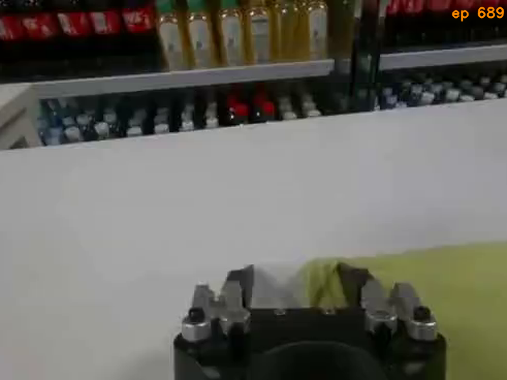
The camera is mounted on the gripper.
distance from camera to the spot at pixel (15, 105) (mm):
581
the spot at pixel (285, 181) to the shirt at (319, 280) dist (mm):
122
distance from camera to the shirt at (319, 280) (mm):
225
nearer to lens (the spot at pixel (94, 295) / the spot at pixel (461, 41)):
spot at pixel (94, 295)
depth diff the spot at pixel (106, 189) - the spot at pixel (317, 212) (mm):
49
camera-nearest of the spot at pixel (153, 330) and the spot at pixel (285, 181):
spot at pixel (153, 330)
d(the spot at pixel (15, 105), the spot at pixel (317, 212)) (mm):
552
